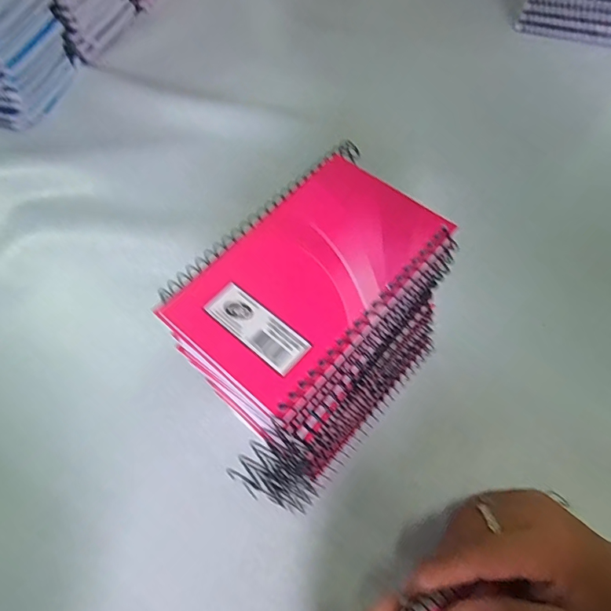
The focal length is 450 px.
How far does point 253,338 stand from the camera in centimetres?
20.3

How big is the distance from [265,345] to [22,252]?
308mm

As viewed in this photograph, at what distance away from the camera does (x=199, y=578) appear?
274 mm

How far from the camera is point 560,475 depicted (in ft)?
0.947

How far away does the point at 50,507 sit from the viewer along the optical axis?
0.292 m

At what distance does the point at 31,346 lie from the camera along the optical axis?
1.163ft

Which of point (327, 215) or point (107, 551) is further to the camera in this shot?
point (107, 551)

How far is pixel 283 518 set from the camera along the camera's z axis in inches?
11.27

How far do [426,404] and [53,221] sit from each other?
356 mm

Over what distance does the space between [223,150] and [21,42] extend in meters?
0.213

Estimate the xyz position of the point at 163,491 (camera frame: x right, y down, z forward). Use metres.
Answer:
(-0.094, 0.123, 0.299)

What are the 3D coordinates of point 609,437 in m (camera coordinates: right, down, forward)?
(0.201, 0.088, 0.299)

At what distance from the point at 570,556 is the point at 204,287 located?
0.216 m

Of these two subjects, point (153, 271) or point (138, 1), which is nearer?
point (153, 271)

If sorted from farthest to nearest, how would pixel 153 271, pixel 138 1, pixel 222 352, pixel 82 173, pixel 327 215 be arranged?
1. pixel 138 1
2. pixel 82 173
3. pixel 153 271
4. pixel 327 215
5. pixel 222 352

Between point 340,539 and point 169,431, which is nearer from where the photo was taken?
point 340,539

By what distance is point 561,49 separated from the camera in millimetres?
507

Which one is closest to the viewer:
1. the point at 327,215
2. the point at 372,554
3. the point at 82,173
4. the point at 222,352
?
the point at 222,352

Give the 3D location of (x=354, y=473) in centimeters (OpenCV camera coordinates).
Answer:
(3.2, 10.9, 29.3)

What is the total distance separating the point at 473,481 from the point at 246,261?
0.205 meters

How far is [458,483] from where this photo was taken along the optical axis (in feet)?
0.959

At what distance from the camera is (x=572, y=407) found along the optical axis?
1.013ft

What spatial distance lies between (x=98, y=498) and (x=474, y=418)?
0.842ft
